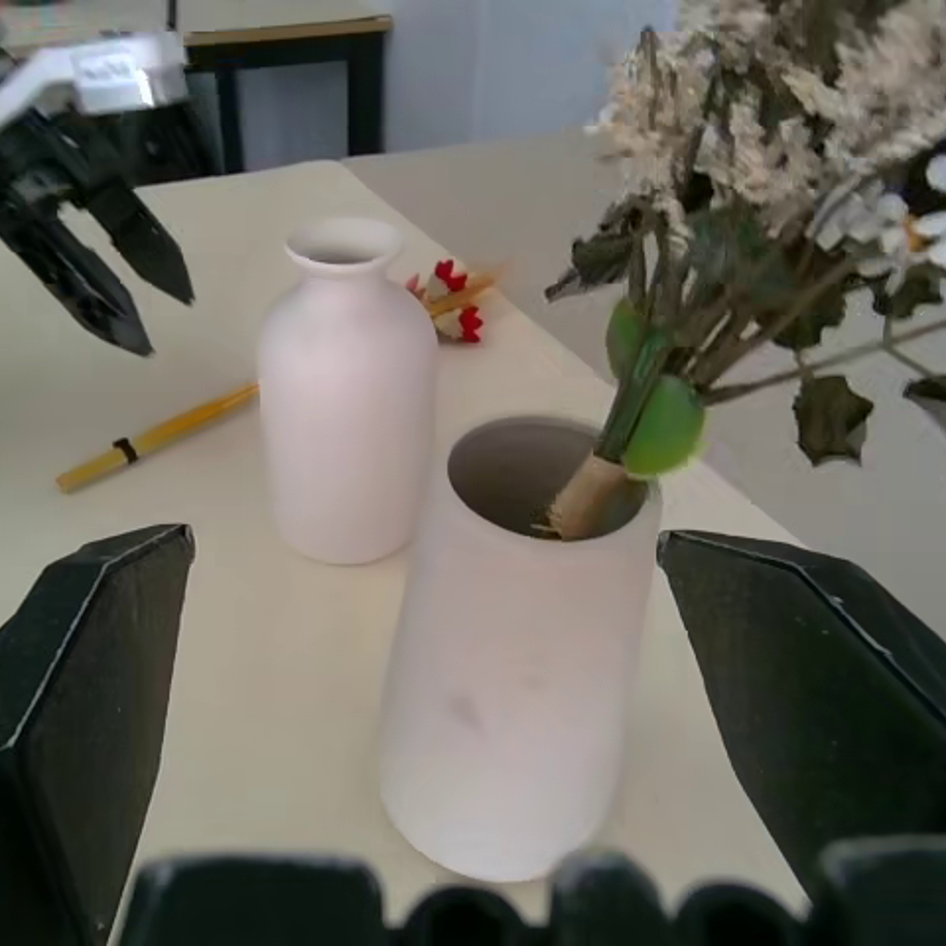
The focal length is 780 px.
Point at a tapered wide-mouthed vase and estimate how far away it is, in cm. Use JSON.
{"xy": [513, 671], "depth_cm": 19.9}
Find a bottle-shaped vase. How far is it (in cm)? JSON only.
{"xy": [345, 393], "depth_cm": 30.5}
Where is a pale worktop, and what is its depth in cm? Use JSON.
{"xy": [0, 393], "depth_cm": 46.6}
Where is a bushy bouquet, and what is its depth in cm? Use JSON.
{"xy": [807, 178], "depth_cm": 13.5}
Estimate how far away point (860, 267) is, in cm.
14.1
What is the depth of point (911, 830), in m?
0.06
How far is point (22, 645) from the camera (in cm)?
6.5
